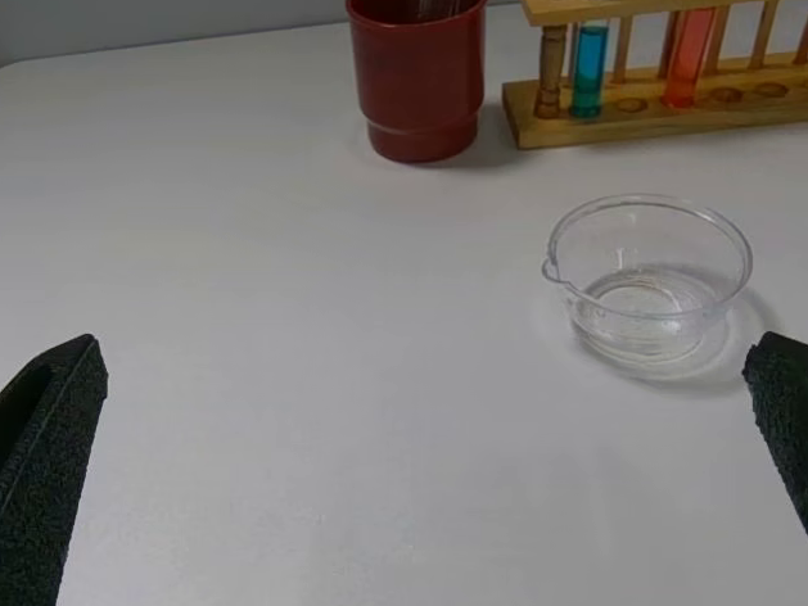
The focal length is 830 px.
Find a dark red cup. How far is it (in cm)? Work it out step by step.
Location: (416, 55)
Endpoints: (355, 64), (482, 69)
Size in pixels = sqrt((482 - 355)^2 + (69 - 64)^2) = 127 px
Physical size: about 7.4 cm
Depth = focal length * physical size / size in pixels = 830 * 7.4 / 127 = 48.4 cm
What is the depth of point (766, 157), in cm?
48.6
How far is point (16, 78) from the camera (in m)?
0.666
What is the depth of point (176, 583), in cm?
32.4
